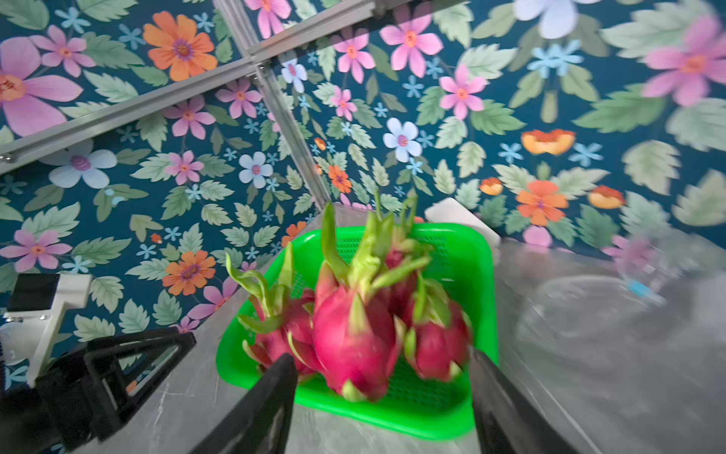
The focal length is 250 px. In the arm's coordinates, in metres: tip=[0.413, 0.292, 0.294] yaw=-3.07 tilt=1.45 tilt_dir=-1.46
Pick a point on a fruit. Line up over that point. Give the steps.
Fruit: at (354, 334)
Going straight down, the gripper lands: below the picture
Error right in the picture ≈ -0.052 m
Error up in the picture ≈ 0.087 m
Picture right, in the arm's axes = (cos(yaw), sin(yaw)) = (cos(-3.07), sin(-3.07)) = (-0.997, -0.072)
Picture up, in the arm's axes = (-sin(yaw), cos(yaw)) = (0.072, -0.997)
Move = error right · picture right + error up · picture up = -0.052 · (-0.997, -0.072) + 0.087 · (0.072, -0.997) = (0.058, -0.083) m
Target = tip + move = (0.413, 0.292) + (0.058, -0.083) = (0.471, 0.209) m
Length of the move = √(0.058² + (-0.083)²) = 0.101 m
Lined up already (within 0.02 m)? 0.101 ≥ 0.02, so no
